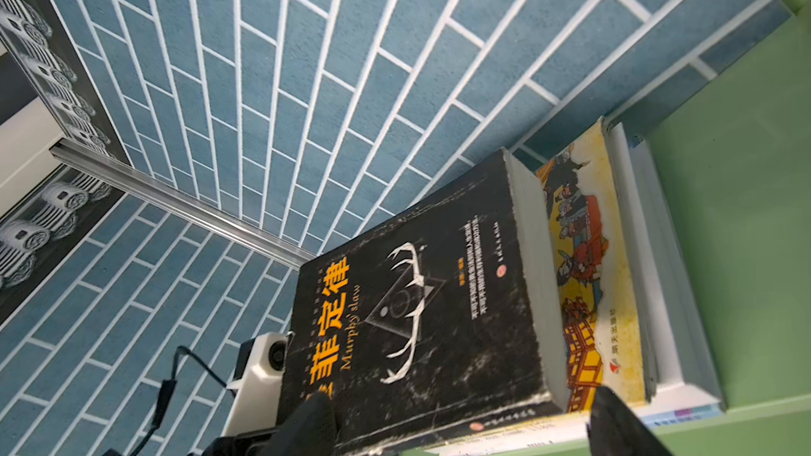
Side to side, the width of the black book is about 141 mm.
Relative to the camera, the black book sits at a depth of 216 mm.
